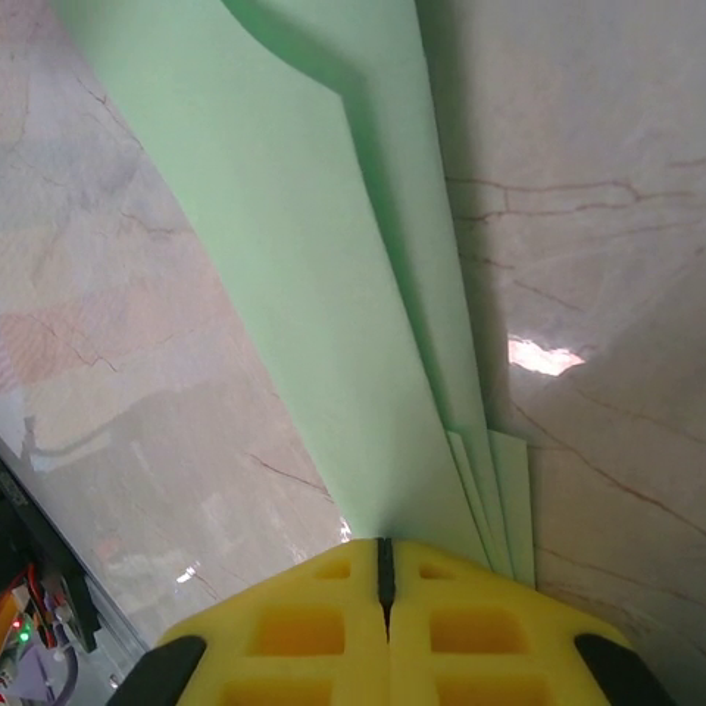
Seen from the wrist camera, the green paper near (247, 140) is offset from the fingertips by 2.0 cm to the left.
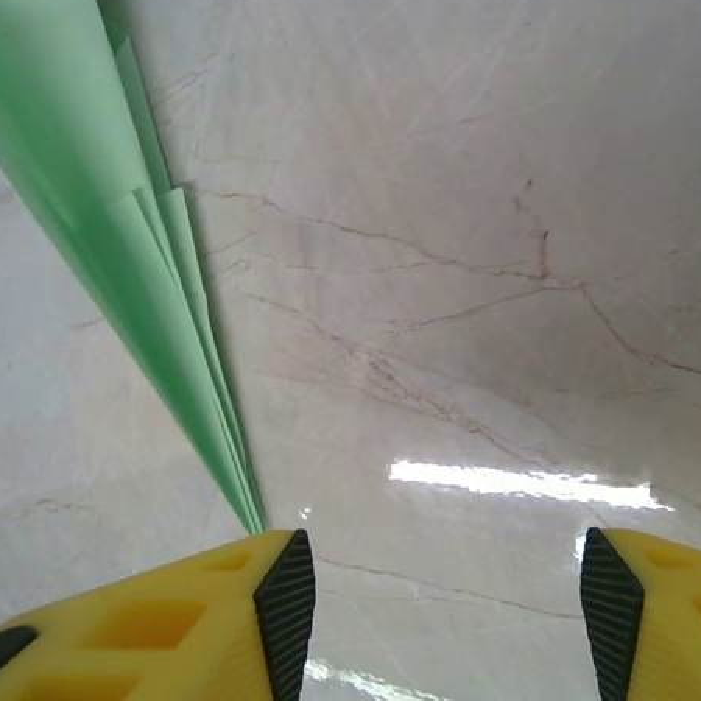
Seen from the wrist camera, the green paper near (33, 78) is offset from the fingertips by 11.7 cm to the left.
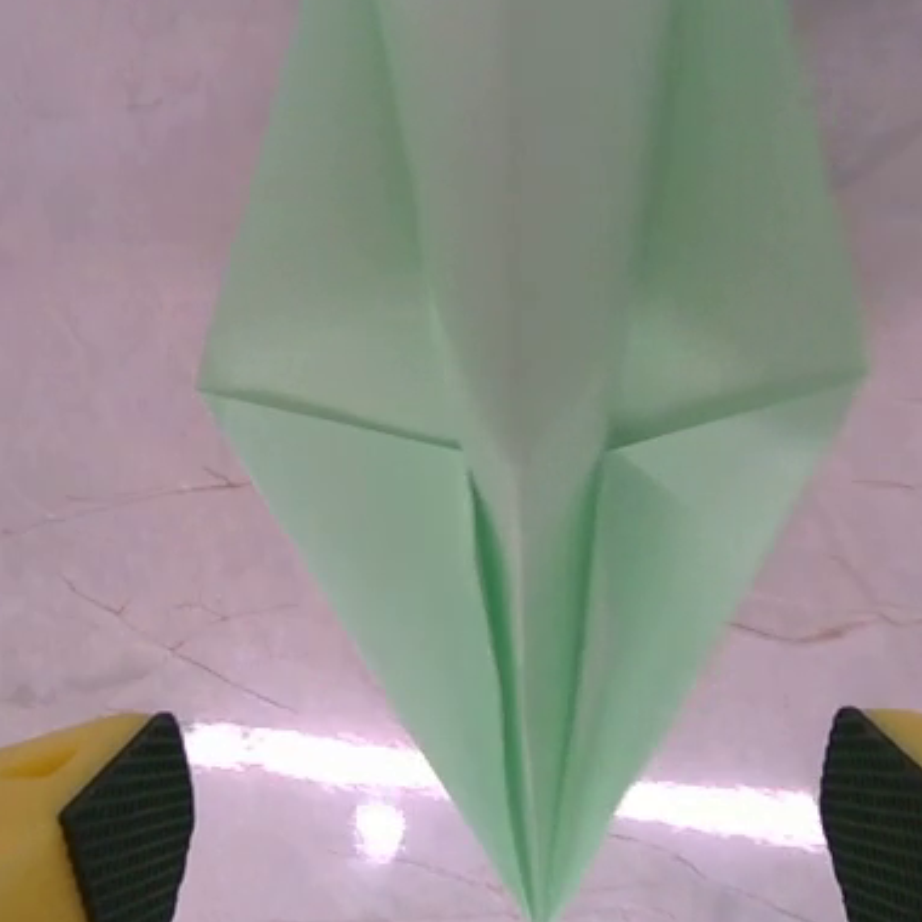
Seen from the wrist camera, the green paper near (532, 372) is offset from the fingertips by 0.6 cm to the right.
